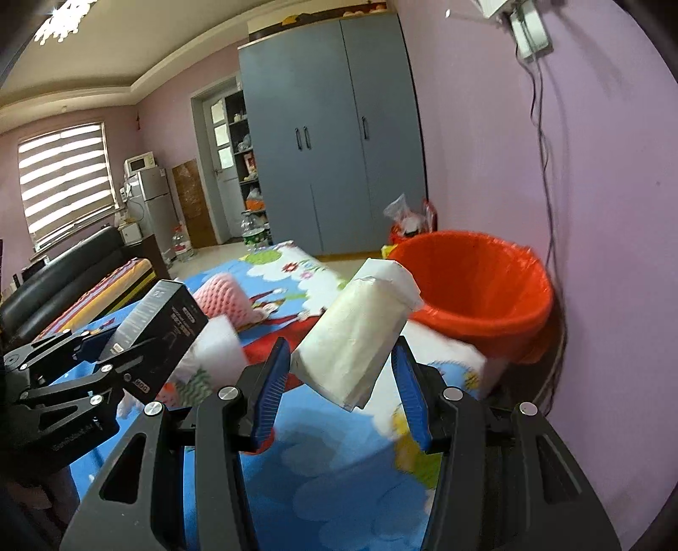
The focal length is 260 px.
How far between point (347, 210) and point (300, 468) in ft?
5.898

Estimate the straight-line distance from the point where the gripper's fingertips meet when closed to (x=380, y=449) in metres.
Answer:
0.123

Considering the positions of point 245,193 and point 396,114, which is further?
point 245,193

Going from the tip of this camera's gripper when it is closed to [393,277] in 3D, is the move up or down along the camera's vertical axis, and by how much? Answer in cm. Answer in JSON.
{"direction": "up", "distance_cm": 3.7}

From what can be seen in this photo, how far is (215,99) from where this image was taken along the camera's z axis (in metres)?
2.496

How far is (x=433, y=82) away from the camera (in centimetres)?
85.3

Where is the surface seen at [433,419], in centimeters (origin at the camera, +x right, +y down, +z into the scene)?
(2.8, 4.2, 6.7)

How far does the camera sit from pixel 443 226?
4.152 ft

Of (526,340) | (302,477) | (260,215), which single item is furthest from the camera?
(260,215)

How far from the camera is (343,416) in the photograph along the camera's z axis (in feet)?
0.699

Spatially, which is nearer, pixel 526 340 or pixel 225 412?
pixel 225 412

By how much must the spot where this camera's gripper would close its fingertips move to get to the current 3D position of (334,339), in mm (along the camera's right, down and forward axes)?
(-4, -11, -20)

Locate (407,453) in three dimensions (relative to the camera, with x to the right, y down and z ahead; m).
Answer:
(0.056, 0.148, 0.181)

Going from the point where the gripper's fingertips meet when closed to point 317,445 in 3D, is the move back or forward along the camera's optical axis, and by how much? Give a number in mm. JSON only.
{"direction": "forward", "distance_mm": 60}

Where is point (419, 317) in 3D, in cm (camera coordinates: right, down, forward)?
(9.2, 4.5, 29.7)

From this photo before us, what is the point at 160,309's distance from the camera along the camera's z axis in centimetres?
13.9

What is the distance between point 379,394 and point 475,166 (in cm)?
67.5

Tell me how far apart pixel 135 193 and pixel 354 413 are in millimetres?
3734

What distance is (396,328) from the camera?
11.1 centimetres

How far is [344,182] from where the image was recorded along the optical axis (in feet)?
5.733

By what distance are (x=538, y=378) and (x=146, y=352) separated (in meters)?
0.485

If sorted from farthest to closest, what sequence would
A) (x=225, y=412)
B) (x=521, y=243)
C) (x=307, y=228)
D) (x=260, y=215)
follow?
(x=260, y=215) > (x=307, y=228) > (x=521, y=243) > (x=225, y=412)

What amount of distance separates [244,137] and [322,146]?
1252 mm

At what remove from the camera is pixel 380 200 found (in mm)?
1774

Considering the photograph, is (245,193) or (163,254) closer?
(245,193)

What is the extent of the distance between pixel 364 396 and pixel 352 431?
0.405 feet

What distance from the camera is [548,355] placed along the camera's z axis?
0.288 metres
